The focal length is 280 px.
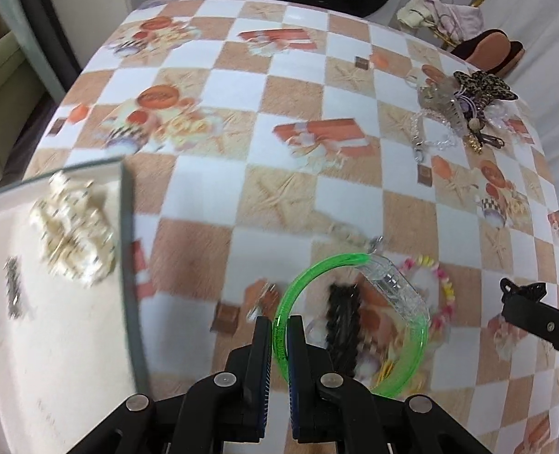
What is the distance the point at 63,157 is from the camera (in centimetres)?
24.0

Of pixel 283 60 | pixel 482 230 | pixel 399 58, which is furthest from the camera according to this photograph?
pixel 399 58

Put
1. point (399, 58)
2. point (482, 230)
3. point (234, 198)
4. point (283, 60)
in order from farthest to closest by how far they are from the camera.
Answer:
point (399, 58) > point (283, 60) > point (482, 230) > point (234, 198)

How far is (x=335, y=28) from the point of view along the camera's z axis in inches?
13.74

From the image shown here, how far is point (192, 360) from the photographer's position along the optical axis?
19.8 centimetres

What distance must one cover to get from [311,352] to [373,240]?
17.6cm

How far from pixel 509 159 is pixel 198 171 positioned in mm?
438

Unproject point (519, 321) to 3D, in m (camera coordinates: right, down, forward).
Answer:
(0.150, 0.054, 0.122)

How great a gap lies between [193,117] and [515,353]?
45.8 centimetres

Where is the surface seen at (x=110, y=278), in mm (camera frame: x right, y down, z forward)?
(-143, 41, 206)

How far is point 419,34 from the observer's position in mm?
697

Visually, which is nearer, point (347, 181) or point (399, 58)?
point (347, 181)

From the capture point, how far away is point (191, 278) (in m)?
0.22

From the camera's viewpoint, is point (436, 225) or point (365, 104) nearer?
point (436, 225)

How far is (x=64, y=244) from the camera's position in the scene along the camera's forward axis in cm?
17.8

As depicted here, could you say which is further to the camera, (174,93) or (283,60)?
(283,60)

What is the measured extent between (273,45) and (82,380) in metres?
0.43

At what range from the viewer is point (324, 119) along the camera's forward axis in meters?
0.29

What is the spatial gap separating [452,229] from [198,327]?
0.27 metres

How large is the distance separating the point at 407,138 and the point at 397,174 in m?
0.06

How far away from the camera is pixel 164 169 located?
0.25 metres

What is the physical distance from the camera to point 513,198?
0.984ft

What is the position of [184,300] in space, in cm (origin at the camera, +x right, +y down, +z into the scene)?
(-7.7, 5.8, 21.3)
